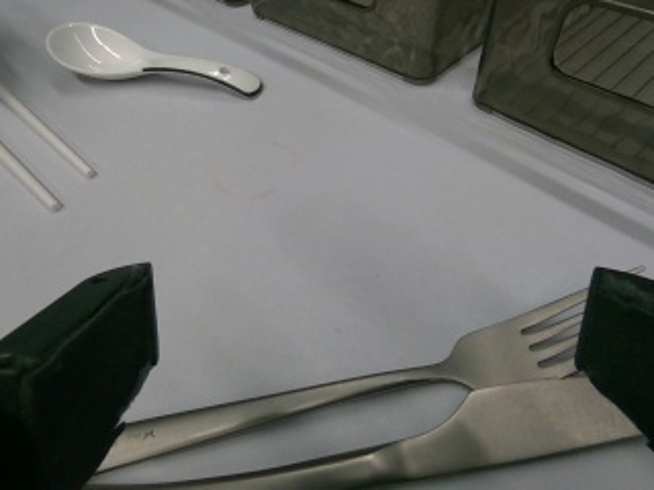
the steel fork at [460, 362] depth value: 14.2 centimeters
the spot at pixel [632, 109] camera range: 17.3 centimeters
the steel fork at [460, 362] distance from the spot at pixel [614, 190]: 10.5 centimeters
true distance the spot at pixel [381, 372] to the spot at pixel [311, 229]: 6.6 centimeters
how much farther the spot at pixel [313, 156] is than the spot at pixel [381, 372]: 6.6 centimeters
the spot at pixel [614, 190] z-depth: 18.3 centimeters
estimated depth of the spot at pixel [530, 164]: 19.5 centimeters
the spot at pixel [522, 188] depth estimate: 18.7 centimeters
